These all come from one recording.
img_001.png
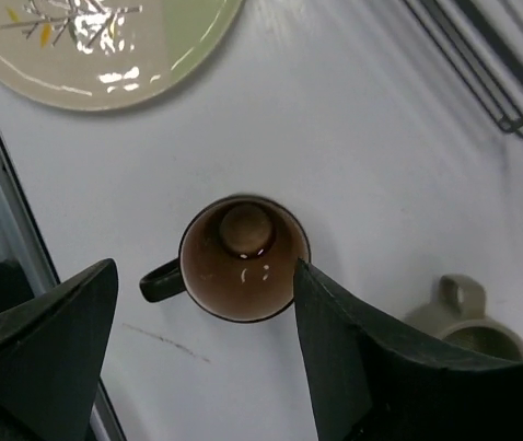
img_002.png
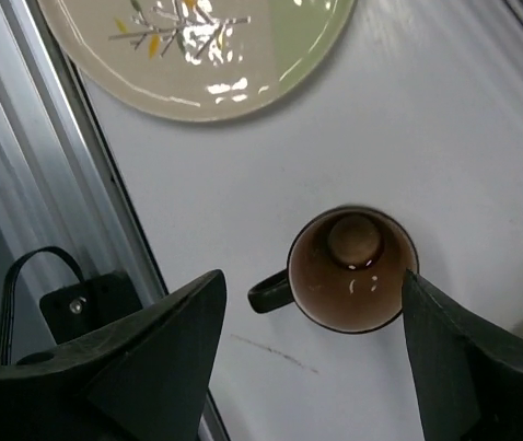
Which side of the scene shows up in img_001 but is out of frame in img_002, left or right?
right
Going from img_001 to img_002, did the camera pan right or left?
left
